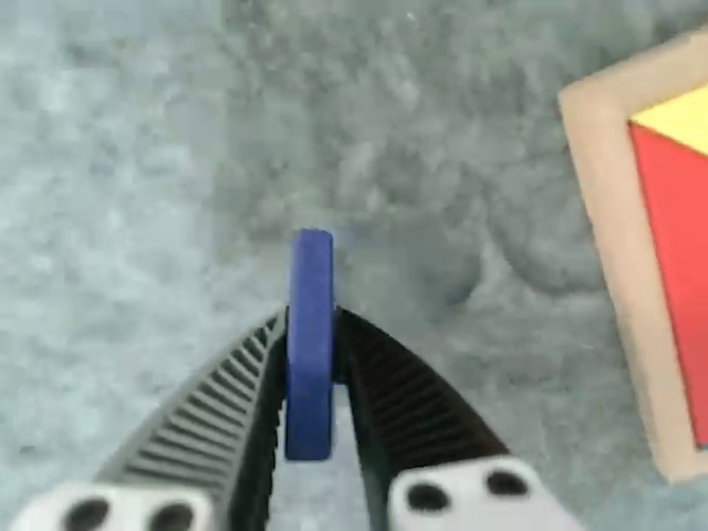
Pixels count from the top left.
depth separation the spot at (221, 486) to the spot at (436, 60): 2.6 cm
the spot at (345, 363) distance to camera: 10.9 cm
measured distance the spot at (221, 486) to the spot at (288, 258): 5.7 cm
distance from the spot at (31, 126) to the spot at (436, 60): 8.7 cm
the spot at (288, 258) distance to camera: 12.0 cm
